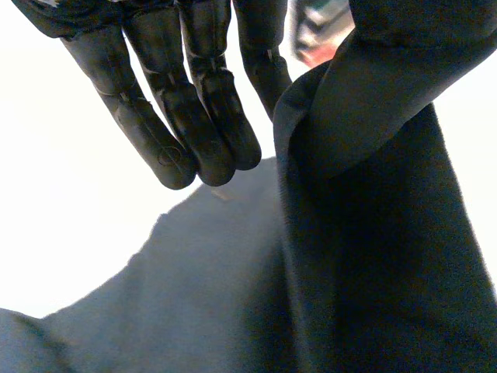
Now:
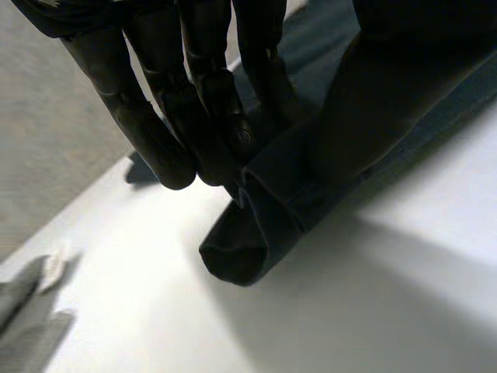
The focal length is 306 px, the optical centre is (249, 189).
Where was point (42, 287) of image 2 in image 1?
out of view
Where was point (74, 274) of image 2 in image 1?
out of view
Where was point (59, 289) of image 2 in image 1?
out of view
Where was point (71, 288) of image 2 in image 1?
out of view
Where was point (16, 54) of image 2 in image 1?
out of view
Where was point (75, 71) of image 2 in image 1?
out of view
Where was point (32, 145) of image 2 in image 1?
out of view
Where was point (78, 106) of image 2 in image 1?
out of view
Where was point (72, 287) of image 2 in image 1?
out of view
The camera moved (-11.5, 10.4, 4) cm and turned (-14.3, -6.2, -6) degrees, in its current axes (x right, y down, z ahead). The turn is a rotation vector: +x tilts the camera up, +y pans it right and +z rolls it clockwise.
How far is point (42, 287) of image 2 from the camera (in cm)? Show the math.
In image 1: out of view, so can't triangulate
Depth ≈ 29.2 cm
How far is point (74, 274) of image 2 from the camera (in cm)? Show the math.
In image 1: out of view, so can't triangulate
Depth ≈ 29.1 cm
